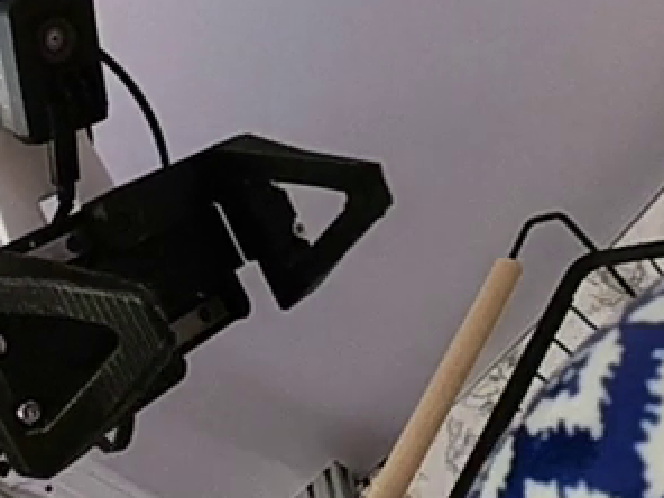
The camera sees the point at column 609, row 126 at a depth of 760 mm.
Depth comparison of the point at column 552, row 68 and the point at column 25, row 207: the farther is the point at column 552, row 68.
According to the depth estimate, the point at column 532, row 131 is 749 mm from the camera.
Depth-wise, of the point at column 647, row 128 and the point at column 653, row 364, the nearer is the point at column 653, row 364.
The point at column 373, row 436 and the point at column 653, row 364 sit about 811 mm from each other.
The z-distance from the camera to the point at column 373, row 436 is 845 mm.
